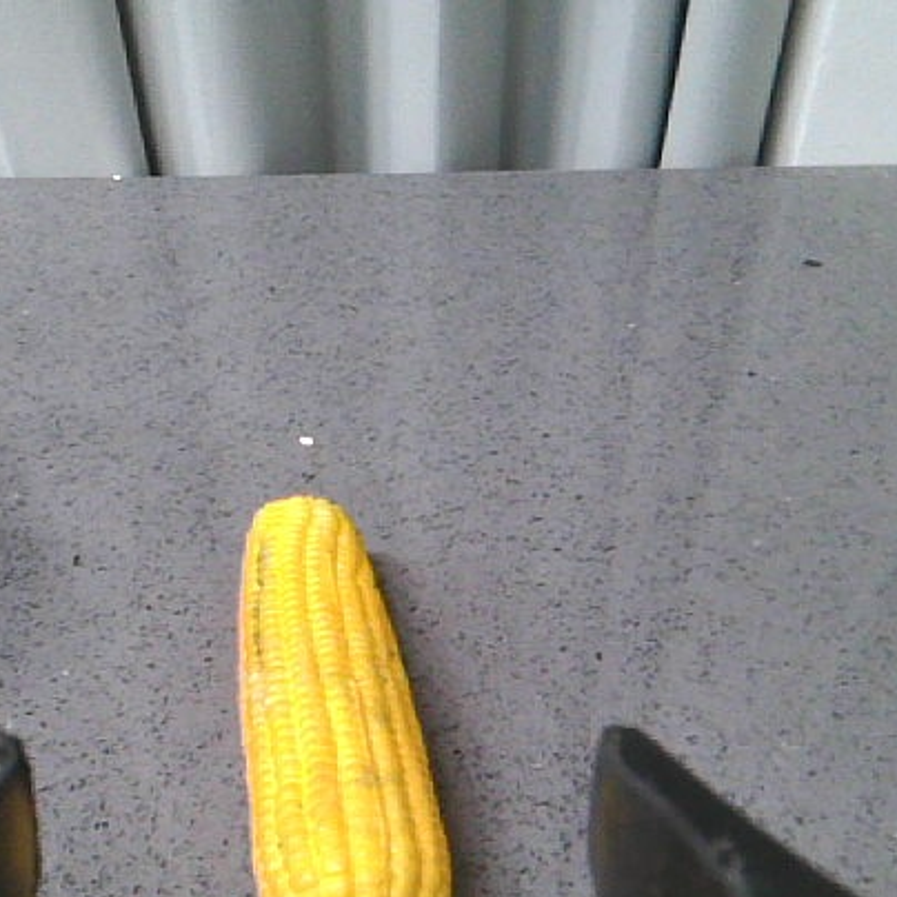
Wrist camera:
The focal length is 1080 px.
Euclidean distance, fingertips → the corn at [349, 833] (cm)? Answer: 15 cm in a straight line.
